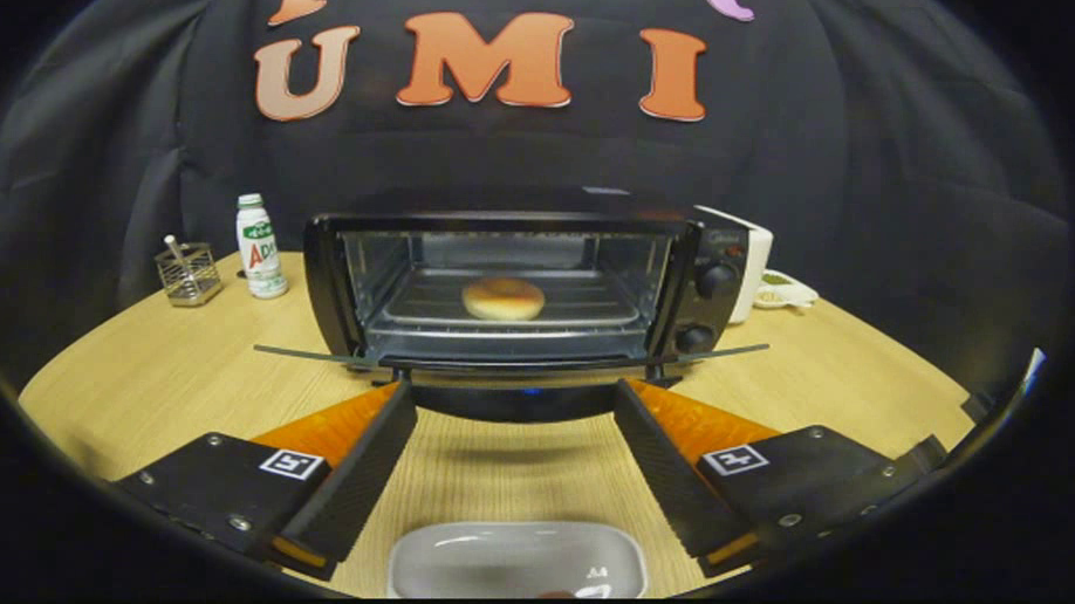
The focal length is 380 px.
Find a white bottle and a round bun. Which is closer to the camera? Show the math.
White bottle: pixel (260, 247), depth ≈ 47.5 cm
Round bun: pixel (504, 297), depth ≈ 35.3 cm
Compare the depths: 35.3 < 47.5
Closer to the camera: round bun
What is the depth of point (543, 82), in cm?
77.7
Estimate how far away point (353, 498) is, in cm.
7.0
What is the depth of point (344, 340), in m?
0.303
